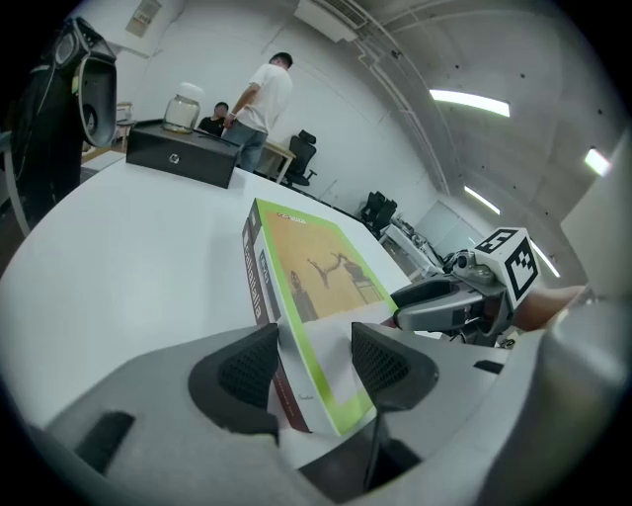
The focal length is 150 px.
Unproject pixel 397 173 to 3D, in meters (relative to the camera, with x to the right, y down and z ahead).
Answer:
(2.260, -2.169, 3.515)

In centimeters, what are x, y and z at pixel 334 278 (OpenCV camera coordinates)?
(1.7, 2.3, 13.1)

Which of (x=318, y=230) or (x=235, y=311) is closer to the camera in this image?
(x=235, y=311)

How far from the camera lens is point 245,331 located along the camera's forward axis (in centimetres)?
7.6

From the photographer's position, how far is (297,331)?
8.7 cm

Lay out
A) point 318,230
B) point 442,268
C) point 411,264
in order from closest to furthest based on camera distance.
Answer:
point 318,230 < point 442,268 < point 411,264

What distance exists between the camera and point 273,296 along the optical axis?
0.342 feet

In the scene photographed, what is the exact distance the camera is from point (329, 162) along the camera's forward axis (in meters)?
2.89

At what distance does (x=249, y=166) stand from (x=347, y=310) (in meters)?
1.62

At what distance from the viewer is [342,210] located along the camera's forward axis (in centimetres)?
390.2

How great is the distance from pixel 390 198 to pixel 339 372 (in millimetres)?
4881

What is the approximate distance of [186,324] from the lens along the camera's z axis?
3.75 inches

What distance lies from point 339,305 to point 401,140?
4436mm

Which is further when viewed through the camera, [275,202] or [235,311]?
[275,202]

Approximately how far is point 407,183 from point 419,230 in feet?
6.61

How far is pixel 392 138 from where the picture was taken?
2780 mm

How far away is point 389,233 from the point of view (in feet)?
6.52

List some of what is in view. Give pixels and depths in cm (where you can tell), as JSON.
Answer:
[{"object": "green book", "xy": [306, 266], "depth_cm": 12.4}, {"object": "dark red book", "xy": [286, 391]}]
